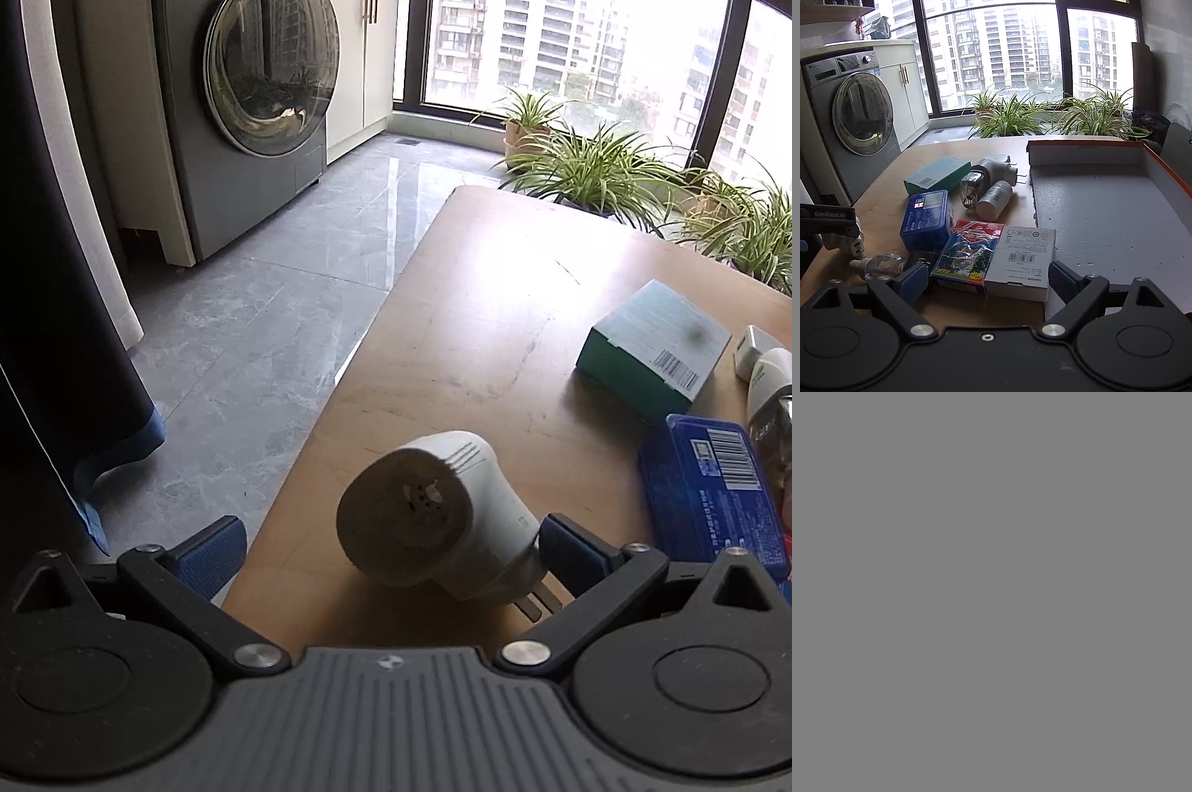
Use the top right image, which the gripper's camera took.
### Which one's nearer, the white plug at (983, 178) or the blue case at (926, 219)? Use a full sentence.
In the comparison between the white plug at (983, 178) and the blue case at (926, 219), the closer to the camera is the blue case.

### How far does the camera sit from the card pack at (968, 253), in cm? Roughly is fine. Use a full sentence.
The z-distance from the camera to the card pack at (968, 253) is 23 cm.

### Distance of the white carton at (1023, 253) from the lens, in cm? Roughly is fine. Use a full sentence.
The white carton at (1023, 253) has a depth from the camera of 21 cm.

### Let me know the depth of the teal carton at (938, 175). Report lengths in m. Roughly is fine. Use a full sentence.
From where the picture was taken, the teal carton at (938, 175) is about 0.36 m away.

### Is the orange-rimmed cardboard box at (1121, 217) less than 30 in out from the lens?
yes

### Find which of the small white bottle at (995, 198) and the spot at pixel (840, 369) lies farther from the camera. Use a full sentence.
Comparing the small white bottle at (995, 198) with the spot at pixel (840, 369), the object at greater depth is the small white bottle at (995, 198).

